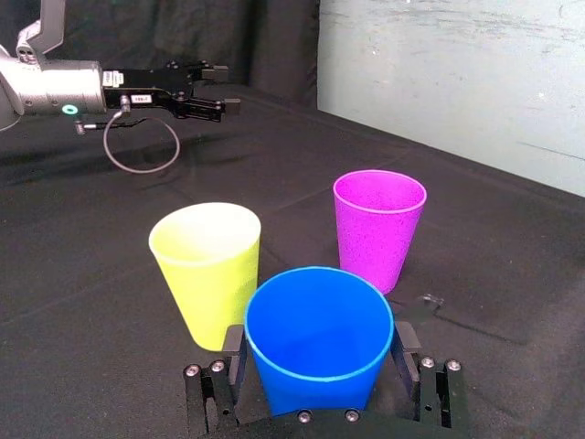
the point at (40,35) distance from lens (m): 0.34
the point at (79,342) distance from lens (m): 0.24
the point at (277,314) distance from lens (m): 0.18
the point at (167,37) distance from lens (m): 0.79
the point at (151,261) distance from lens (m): 0.32
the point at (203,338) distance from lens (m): 0.23
